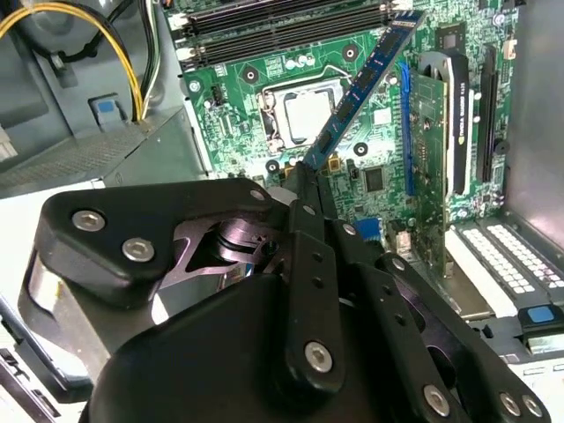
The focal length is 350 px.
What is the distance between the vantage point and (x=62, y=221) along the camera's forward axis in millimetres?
69

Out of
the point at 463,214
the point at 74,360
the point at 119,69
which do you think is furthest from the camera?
the point at 463,214

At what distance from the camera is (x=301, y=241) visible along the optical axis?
0.097 m

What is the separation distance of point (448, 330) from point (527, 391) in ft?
0.070

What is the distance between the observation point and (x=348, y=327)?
0.087 meters

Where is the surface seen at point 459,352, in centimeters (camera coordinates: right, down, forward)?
(4.8, 3.9, 9.3)

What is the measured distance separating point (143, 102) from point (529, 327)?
29.3 cm

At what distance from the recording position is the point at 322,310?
0.076 metres

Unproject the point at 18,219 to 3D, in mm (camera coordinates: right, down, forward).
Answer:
(-118, 5, 154)

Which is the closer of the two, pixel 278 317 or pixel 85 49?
pixel 278 317

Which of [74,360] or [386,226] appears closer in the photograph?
[74,360]

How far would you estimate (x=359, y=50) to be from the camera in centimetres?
25.3

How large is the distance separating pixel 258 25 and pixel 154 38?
0.075m

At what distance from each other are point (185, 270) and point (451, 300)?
0.211 meters

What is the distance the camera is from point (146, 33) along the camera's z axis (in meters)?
0.246

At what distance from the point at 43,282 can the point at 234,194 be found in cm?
5.4

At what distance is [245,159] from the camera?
292 mm

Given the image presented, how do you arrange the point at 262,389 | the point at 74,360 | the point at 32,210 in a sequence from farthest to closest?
the point at 74,360 → the point at 32,210 → the point at 262,389

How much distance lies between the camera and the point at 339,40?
0.820ft

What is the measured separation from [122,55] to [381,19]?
0.585ft

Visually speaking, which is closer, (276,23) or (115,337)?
(115,337)

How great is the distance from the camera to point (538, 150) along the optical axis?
10.14 inches

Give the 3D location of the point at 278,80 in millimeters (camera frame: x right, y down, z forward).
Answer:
(-2, -97, 262)
